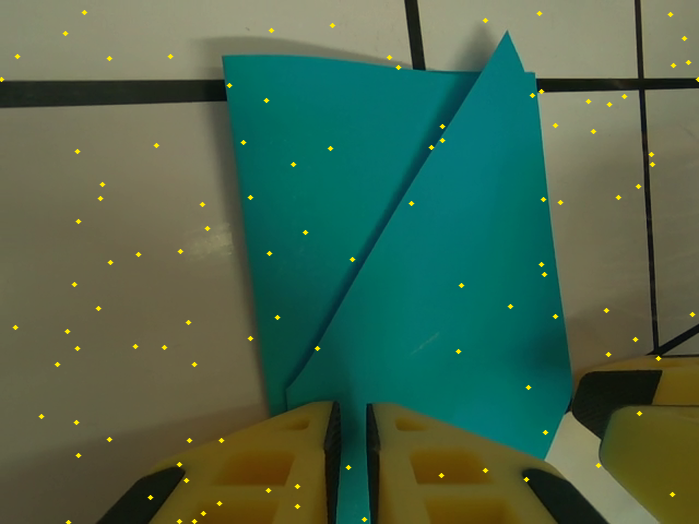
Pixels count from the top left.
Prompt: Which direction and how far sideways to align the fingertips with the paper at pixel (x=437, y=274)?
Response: Right 0.8 in.

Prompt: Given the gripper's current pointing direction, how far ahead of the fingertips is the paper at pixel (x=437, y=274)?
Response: 1.1 in.

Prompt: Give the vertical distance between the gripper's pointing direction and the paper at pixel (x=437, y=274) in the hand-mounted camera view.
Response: Up 0.9 in.

